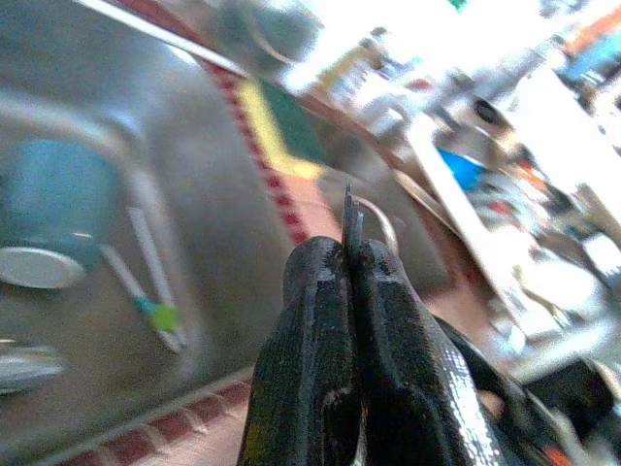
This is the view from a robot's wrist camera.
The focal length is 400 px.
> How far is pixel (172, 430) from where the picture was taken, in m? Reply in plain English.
The range from the camera to pixel (172, 430) is 0.172 m.
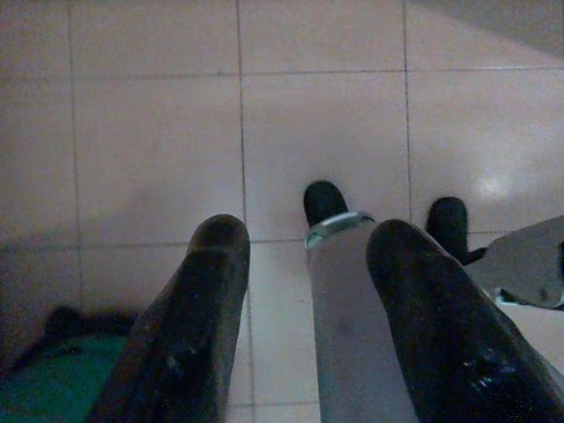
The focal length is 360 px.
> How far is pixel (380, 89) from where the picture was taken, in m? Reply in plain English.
The range from the camera to pixel (380, 89) is 0.613 m.
